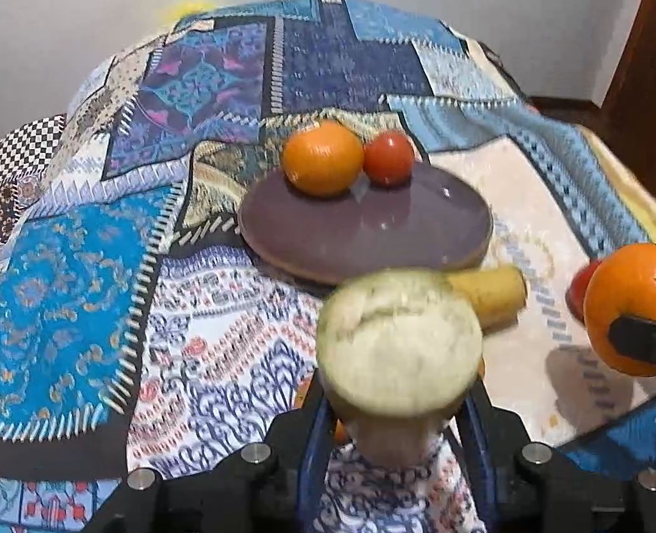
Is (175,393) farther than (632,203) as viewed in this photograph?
No

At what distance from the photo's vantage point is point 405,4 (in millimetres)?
1269

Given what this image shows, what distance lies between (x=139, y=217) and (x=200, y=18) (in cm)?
41.7

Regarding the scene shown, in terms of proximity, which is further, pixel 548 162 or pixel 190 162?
pixel 190 162

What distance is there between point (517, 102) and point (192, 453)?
21.36 inches

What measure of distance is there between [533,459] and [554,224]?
281 mm

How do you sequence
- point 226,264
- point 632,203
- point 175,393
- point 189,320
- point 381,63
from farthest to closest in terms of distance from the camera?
point 381,63
point 632,203
point 226,264
point 189,320
point 175,393

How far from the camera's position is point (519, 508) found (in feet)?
0.188

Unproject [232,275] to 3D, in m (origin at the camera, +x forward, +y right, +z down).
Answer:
(0.266, -0.066, 0.006)

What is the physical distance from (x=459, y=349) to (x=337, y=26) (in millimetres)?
633

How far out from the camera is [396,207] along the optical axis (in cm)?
31.8

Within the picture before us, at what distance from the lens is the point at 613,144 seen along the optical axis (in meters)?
1.743

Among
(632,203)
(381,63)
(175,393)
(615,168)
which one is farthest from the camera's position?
(381,63)

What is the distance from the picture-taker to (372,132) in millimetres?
421

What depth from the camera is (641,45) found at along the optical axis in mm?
1337

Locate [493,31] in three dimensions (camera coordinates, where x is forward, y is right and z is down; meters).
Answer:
(1.426, 0.692, -1.073)

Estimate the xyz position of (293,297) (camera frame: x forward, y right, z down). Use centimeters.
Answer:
(24.6, -2.2, 1.9)

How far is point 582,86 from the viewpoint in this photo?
175.8 centimetres

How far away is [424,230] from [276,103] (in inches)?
10.35

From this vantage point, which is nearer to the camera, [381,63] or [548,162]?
[548,162]

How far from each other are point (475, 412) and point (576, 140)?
378 millimetres

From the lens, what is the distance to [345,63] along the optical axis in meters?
0.497

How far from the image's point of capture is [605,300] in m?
0.141
